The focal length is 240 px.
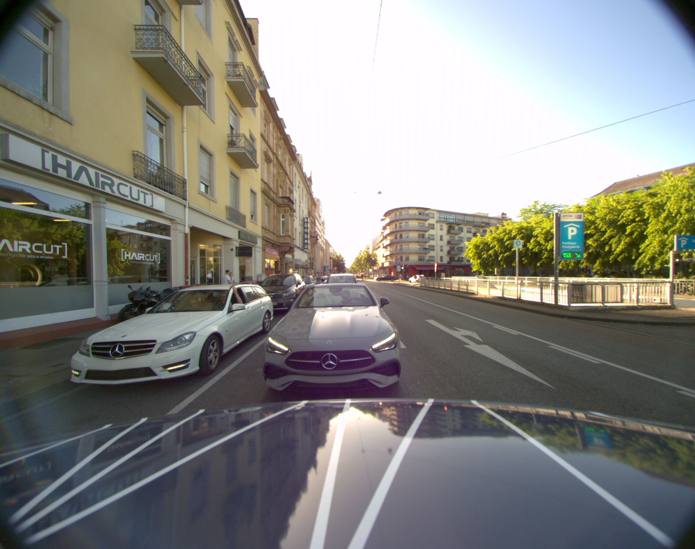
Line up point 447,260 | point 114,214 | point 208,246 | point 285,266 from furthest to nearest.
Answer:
point 447,260 → point 285,266 → point 208,246 → point 114,214

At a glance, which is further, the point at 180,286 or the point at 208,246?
the point at 208,246

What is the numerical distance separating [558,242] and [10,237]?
68.3 ft

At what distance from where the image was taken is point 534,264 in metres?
26.2

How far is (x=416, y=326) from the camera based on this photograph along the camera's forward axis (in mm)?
7646

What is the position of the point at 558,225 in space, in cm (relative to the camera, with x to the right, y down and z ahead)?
(882, -218, 1025)

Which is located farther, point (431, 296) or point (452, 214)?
point (452, 214)

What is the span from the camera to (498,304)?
40.8 ft

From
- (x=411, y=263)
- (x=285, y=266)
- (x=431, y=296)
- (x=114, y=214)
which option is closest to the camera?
(x=114, y=214)

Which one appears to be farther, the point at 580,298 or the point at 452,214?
the point at 452,214

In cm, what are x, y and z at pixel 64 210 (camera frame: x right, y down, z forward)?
(-863, -203, 741)

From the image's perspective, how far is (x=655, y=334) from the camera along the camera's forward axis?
6.74 m

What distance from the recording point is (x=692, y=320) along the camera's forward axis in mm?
7749

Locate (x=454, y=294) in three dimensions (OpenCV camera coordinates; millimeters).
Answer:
(7823, 1257, 18058)

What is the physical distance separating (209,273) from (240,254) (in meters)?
2.85

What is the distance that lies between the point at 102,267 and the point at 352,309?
23.2 ft

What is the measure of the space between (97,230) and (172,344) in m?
5.72

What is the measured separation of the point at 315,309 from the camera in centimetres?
541

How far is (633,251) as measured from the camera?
1669 centimetres

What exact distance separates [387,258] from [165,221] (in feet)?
216

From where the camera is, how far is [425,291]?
22.1 m

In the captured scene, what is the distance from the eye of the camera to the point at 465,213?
222 feet

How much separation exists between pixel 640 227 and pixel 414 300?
53.7ft
